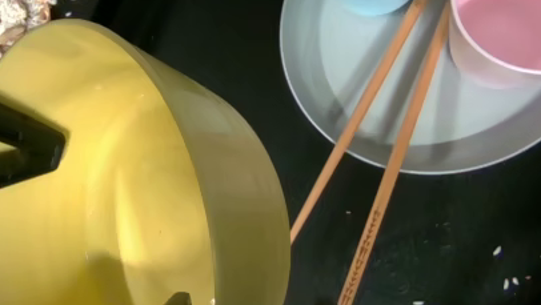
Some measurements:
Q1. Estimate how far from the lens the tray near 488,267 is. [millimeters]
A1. From the viewpoint of this photo, the tray near 488,267 is 268 mm away.

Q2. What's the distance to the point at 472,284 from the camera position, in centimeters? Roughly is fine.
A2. The point at 472,284 sits 27 cm from the camera.

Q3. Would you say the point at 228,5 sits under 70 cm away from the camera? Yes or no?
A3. Yes

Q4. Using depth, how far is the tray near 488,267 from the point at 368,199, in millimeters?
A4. The vector from the tray near 488,267 to the point at 368,199 has a length of 81 mm.

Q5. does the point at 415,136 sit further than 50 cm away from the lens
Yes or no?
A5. No

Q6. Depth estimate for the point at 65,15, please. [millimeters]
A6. Measured from the camera, the point at 65,15 is 367 mm away.

